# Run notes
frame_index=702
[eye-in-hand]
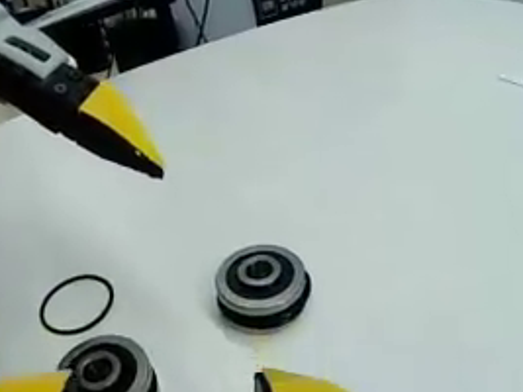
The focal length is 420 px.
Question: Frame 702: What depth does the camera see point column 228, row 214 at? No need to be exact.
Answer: Point column 228, row 214 is at a depth of 257 mm.

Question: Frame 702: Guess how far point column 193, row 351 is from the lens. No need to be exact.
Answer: In camera coordinates, point column 193, row 351 has a depth of 173 mm.

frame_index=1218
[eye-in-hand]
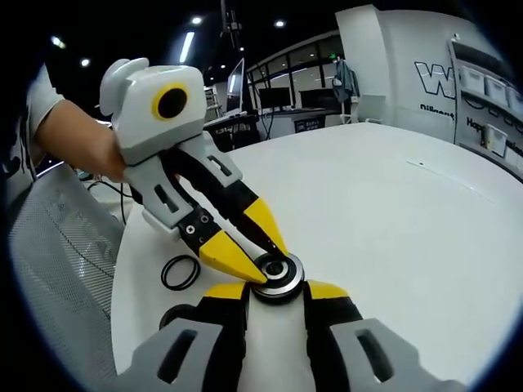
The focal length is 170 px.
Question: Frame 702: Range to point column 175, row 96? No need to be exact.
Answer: The distance between the lens and point column 175, row 96 is 454 mm.

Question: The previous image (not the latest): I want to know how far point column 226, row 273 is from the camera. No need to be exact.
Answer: Along the camera's viewing axis, point column 226, row 273 is 190 mm out.

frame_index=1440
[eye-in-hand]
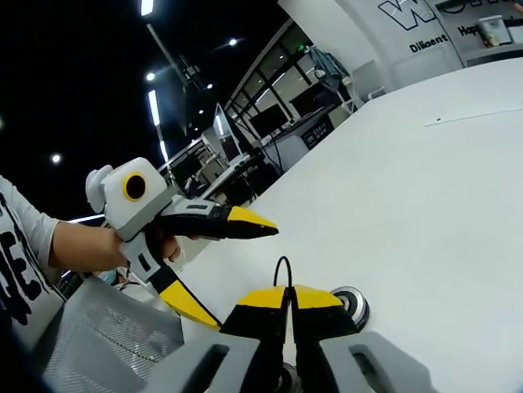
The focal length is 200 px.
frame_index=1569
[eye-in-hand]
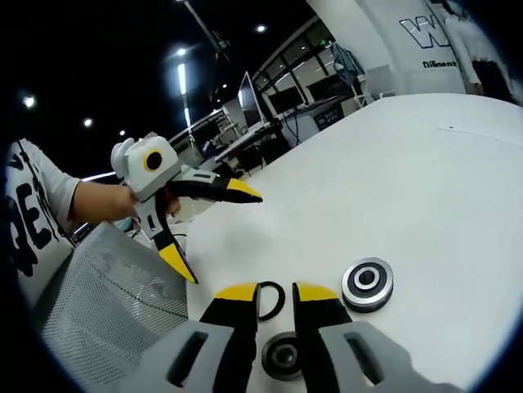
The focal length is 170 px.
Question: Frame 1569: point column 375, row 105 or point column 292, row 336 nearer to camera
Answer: Between point column 375, row 105 and point column 292, row 336, the one more in the foreground is point column 292, row 336.

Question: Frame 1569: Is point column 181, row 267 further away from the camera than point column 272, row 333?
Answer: Yep

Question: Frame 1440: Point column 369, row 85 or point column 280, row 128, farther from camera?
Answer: Checking point column 369, row 85 against point column 280, row 128, the farther from the camera turns out to be point column 280, row 128.

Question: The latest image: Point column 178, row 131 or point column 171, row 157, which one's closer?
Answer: Between point column 171, row 157 and point column 178, row 131, the lens is nearest to point column 171, row 157.

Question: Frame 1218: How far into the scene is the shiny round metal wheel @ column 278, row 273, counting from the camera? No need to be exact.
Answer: The range from the camera to the shiny round metal wheel @ column 278, row 273 is 117 mm.

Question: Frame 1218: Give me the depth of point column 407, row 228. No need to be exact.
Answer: Looking through the camera, point column 407, row 228 is about 145 mm away.

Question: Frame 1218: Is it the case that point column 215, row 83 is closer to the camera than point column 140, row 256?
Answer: Nope

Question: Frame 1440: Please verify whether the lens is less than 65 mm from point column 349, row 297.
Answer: Nope

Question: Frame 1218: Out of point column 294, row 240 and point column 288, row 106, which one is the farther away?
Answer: Out of point column 294, row 240 and point column 288, row 106, the one further from the camera is point column 288, row 106.

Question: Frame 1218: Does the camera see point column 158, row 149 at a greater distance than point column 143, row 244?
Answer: Nope

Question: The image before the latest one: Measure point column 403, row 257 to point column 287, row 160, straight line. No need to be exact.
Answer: Taking depth into account, point column 403, row 257 and point column 287, row 160 are 2166 mm apart.

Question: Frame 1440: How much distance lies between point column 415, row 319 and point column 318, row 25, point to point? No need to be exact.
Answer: The straight-line distance between point column 415, row 319 and point column 318, row 25 is 2670 mm.

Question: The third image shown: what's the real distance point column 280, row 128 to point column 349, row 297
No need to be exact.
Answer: Straight-line distance, point column 280, row 128 to point column 349, row 297: 2659 mm.

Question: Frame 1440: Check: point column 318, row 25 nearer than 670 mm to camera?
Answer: Nope

